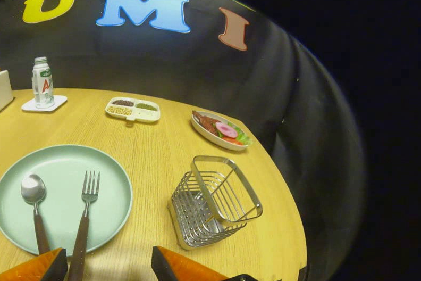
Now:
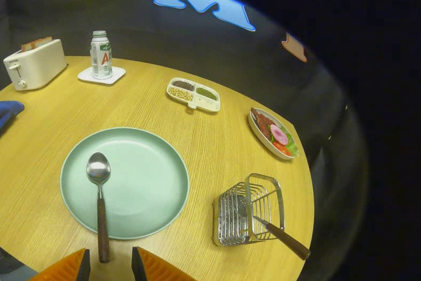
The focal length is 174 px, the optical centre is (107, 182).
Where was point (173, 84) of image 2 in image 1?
[112, 103]
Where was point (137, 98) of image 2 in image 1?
[75, 120]
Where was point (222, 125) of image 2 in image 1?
[165, 132]
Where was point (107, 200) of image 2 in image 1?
[46, 219]
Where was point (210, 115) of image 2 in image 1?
[151, 125]
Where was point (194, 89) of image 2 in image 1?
[134, 105]
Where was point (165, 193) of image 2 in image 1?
[108, 203]
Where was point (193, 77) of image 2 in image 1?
[131, 95]
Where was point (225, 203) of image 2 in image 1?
[180, 202]
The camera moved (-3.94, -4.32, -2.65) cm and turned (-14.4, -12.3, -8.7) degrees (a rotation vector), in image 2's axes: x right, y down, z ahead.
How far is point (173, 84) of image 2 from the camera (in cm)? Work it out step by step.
In image 1: (112, 103)
Lens distortion: too large to triangulate
Estimated depth ≈ 42.0 cm
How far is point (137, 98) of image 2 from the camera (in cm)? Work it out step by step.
In image 1: (75, 120)
Lens distortion: too large to triangulate
Estimated depth ≈ 40.2 cm
